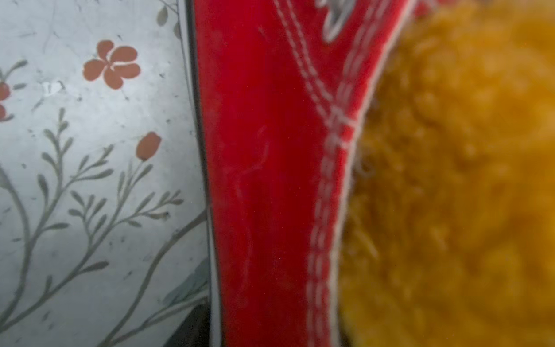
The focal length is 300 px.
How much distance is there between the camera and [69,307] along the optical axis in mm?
96

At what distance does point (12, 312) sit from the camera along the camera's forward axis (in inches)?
3.65

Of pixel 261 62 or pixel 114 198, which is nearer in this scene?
pixel 261 62

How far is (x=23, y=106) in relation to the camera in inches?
3.85

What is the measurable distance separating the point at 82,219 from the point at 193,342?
4.9 cm

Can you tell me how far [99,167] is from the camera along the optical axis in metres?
0.101

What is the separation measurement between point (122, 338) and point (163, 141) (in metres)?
0.058

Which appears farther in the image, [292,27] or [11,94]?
[11,94]

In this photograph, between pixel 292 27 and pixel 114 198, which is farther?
pixel 114 198

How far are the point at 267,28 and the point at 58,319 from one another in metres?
0.098

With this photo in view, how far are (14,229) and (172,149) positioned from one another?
48mm

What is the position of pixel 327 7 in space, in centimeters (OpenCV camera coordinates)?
(1.1, -3.4, 6.3)

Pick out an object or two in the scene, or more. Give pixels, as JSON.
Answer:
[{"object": "fuzzy yellow insole", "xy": [542, 208]}]

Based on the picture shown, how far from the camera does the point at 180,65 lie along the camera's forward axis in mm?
110

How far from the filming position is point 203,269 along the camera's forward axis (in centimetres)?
10.5

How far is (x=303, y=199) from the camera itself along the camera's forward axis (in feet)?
0.205

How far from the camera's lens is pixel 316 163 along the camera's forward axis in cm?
6.0

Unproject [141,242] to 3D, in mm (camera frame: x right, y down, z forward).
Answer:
(-43, 20, 102)
